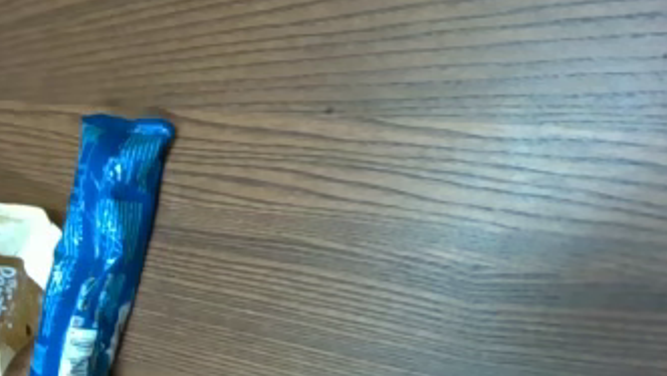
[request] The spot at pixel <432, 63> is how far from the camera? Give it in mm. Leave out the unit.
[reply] 348
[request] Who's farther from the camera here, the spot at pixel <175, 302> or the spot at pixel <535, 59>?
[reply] spot at pixel <175, 302>
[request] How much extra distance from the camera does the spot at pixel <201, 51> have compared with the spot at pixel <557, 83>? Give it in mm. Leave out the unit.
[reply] 71
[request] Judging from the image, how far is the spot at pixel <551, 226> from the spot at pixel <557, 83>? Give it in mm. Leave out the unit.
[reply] 70
